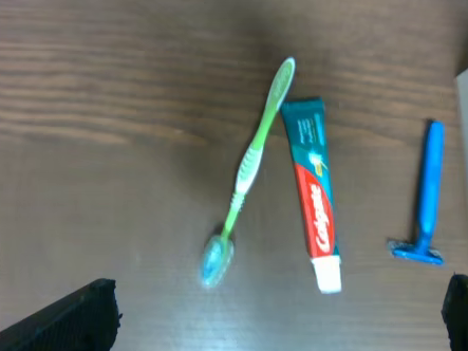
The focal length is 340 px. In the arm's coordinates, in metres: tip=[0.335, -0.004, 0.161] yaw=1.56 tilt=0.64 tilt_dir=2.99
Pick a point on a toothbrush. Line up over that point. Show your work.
Toothbrush: at (219, 252)
Where the gripper would land: (249, 258)
Offset right in the image ≈ -0.022 m
Offset up in the image ≈ 0.006 m
Image right, in the arm's axes = (cos(yaw), sin(yaw)) = (cos(1.56), sin(1.56)) = (0.011, 1.000)
Image up, in the arm's axes = (-sin(yaw), cos(yaw)) = (-1.000, 0.011)
Move = offset right × image right + offset up × image up = -0.022 × (0.011, 1.000) + 0.006 × (-1.000, 0.011) = (-0.006, -0.022) m
Goal = tip + move = (0.335, -0.004) + (-0.006, -0.022) = (0.329, -0.026) m
Length of the move = √((-0.006)² + (-0.022)²) = 0.023 m
Lined up before the move (within 0.02 m)? 0.023 ≥ 0.02, so no
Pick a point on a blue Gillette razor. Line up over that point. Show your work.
Blue Gillette razor: at (417, 252)
Where the gripper would land: (249, 258)
Offset right in the image ≈ 0.128 m
Offset up in the image ≈ 0.005 m
Image right, in the arm's axes = (cos(yaw), sin(yaw)) = (cos(1.56), sin(1.56)) = (0.011, 1.000)
Image up, in the arm's axes = (-sin(yaw), cos(yaw)) = (-1.000, 0.011)
Move = offset right × image right + offset up × image up = 0.128 × (0.011, 1.000) + 0.005 × (-1.000, 0.011) = (-0.004, 0.128) m
Goal = tip + move = (0.335, -0.004) + (-0.004, 0.128) = (0.331, 0.124) m
Length of the move = √((-0.004)² + 0.128²) = 0.128 m
Lined up before the move (within 0.02 m)? 0.128 ≥ 0.02, so no
